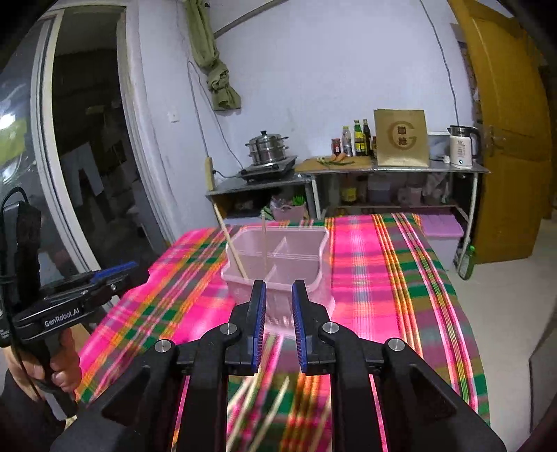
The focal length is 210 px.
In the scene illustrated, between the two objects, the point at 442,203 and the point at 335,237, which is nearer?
the point at 335,237

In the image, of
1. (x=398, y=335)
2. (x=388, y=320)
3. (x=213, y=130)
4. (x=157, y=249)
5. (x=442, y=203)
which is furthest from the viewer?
(x=157, y=249)

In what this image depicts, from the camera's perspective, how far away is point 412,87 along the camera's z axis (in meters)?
0.99

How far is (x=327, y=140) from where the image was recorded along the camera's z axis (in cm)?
142.8

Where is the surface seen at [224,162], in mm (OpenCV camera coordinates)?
(-412, -552, 1564)

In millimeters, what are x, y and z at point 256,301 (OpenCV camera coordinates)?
(-10, 32, 97)

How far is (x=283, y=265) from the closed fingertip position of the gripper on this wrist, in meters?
0.17

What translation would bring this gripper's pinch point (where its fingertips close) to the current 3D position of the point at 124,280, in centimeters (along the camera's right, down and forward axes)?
(-13.3, 0.4, 1.8)

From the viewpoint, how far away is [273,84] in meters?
1.33

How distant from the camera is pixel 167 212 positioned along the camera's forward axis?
3.937ft

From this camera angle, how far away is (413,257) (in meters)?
0.39

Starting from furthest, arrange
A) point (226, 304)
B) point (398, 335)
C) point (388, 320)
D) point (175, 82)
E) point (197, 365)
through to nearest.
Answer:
1. point (175, 82)
2. point (226, 304)
3. point (388, 320)
4. point (398, 335)
5. point (197, 365)

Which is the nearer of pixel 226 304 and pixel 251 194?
pixel 226 304

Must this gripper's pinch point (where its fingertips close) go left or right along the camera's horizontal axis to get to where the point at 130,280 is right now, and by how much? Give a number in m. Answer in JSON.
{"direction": "left", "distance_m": 0.131}

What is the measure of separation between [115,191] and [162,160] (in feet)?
6.89

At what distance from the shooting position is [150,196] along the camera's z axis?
1208mm

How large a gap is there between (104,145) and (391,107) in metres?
3.21

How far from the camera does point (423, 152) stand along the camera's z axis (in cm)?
86.6

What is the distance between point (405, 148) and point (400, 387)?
3.815ft

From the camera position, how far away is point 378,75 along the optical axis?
41.39 inches

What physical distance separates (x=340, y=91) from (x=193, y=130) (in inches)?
41.43

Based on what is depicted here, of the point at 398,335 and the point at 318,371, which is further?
the point at 398,335

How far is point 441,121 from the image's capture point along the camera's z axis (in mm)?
1021

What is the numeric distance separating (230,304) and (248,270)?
11.4 centimetres

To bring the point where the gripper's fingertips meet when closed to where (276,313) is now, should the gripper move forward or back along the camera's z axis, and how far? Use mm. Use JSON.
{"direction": "forward", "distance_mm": 165}

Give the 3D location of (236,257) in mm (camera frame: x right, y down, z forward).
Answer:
(-62, 37, 328)

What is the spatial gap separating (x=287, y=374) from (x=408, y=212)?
1417 millimetres
